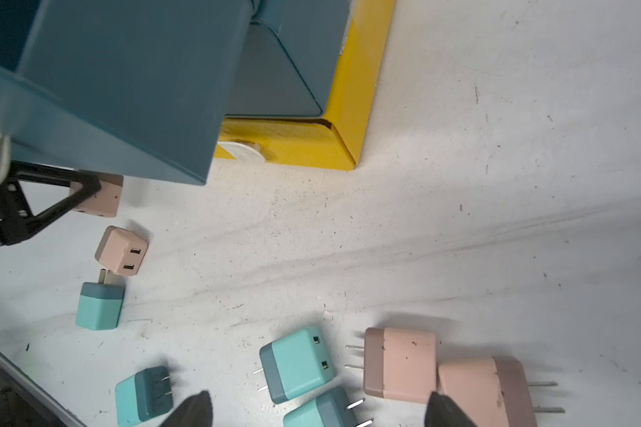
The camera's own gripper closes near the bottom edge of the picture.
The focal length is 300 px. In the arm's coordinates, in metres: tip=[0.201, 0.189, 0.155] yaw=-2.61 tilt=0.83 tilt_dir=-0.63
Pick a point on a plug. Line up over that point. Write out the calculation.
Plug: at (143, 394)
Going straight down, the gripper lands at: (390, 372)
Offset right in the picture ≈ -0.225 m
Offset up in the picture ≈ -0.029 m
Picture right, in the arm's axes = (cos(yaw), sin(yaw)) = (cos(-2.61), sin(-2.61)) = (-0.862, -0.507)
Picture up, in the arm's axes = (-sin(yaw), cos(yaw)) = (0.507, -0.862)
Move = offset right × picture right + offset up × picture up = -0.225 × (-0.862, -0.507) + (-0.029) × (0.507, -0.862) = (0.179, 0.139) m
Goal = tip + move = (0.201, 0.189) + (0.179, 0.139) = (0.380, 0.328) m
Length of the move = √(0.179² + 0.139²) = 0.227 m
Lined up already (within 0.02 m)? 0.227 ≥ 0.02, so no
